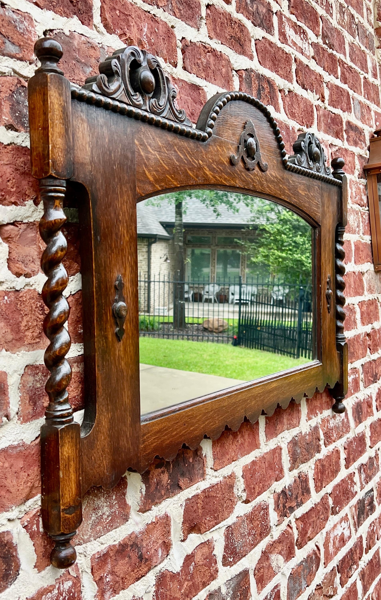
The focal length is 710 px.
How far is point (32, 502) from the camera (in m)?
0.740
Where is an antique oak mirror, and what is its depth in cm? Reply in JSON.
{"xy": [193, 283], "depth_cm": 92.6}
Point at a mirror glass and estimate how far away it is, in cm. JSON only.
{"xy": [219, 294], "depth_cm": 97.2}
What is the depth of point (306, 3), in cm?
123.8
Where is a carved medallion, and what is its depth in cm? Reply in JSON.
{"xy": [137, 84], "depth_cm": 80.8}
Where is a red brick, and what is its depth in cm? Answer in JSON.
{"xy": [209, 507], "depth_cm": 97.1}
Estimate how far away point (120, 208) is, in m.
0.799
